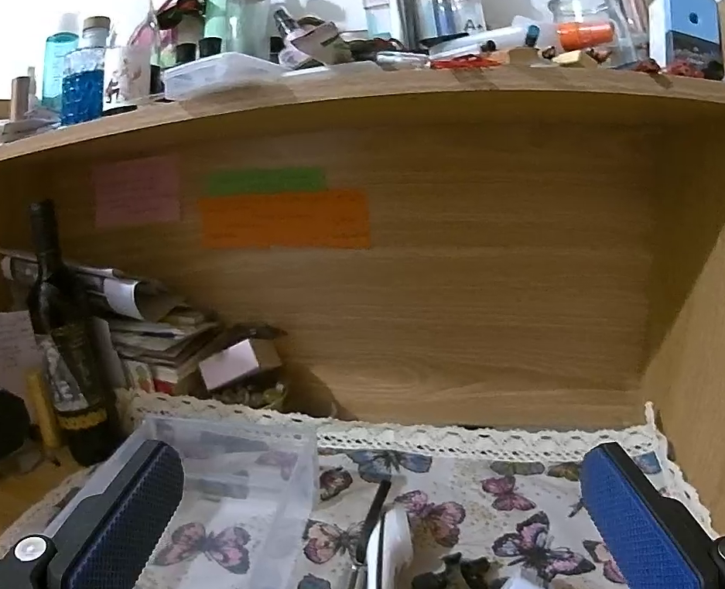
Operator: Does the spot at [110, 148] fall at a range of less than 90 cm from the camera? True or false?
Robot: True.
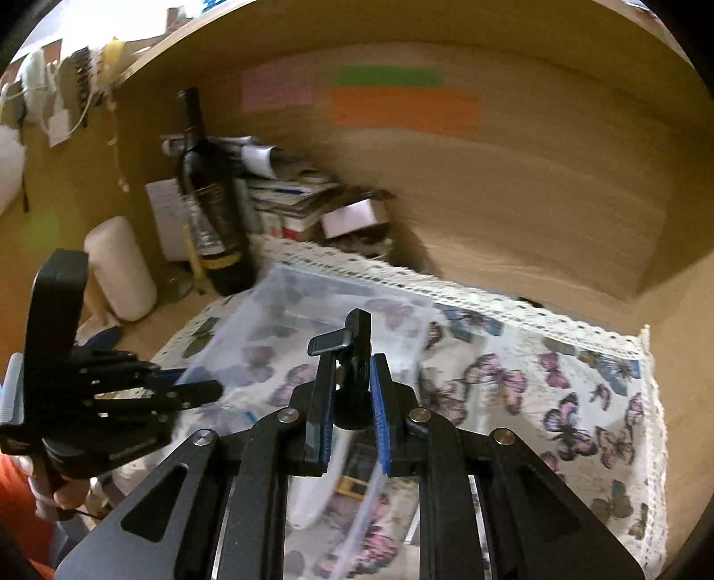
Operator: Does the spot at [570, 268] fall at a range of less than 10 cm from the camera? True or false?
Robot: False.
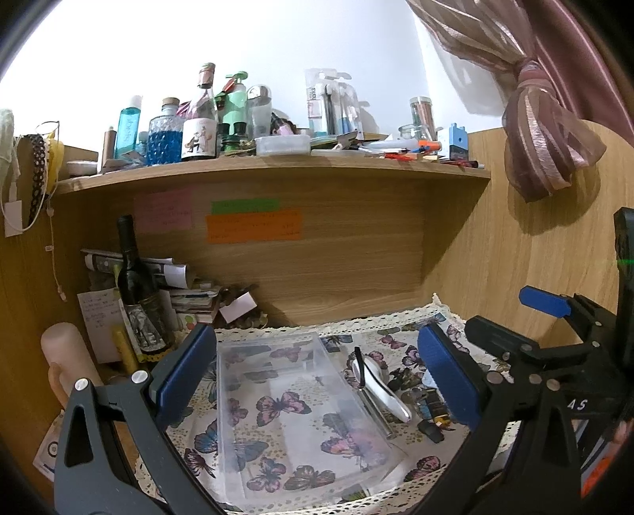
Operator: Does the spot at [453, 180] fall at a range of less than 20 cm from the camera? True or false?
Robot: False.
